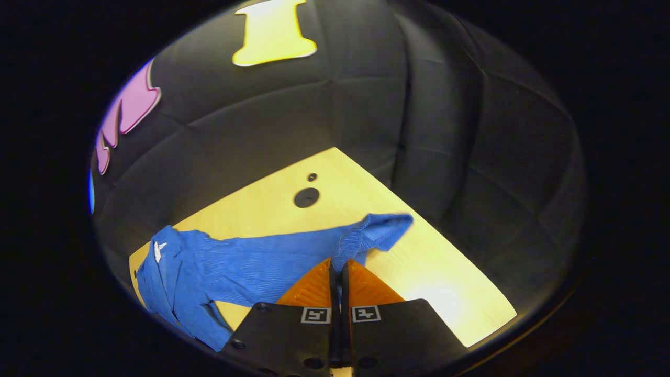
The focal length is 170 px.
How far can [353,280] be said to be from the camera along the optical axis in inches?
4.05

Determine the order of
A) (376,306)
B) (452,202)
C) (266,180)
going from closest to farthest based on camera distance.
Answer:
(376,306), (266,180), (452,202)

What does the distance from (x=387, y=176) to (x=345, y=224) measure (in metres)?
0.544

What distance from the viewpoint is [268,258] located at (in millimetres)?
236

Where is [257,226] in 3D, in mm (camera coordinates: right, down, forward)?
(-153, 75, 295)

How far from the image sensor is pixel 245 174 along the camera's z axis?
1.211ft

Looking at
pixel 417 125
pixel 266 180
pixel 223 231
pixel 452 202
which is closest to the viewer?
pixel 223 231

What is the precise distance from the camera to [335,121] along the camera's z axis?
1.319ft

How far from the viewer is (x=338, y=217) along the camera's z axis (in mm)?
292

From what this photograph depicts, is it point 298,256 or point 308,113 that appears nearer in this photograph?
point 298,256

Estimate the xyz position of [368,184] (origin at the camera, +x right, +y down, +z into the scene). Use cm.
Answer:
(6.8, -1.9, 34.3)

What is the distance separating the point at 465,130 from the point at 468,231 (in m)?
0.504

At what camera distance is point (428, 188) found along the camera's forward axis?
0.679 m

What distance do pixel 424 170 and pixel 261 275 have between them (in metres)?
0.690

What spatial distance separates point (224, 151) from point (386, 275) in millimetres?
403

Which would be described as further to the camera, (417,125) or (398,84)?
(417,125)

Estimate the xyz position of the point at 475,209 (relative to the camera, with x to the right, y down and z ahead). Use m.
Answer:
(0.571, 0.077, 0.511)

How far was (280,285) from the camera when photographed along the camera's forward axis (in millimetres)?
198

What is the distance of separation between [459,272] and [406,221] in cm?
13.6

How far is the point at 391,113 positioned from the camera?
1.592 feet

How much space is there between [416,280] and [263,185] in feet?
1.284

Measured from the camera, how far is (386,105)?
44.8 centimetres

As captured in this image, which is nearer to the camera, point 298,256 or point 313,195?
point 298,256
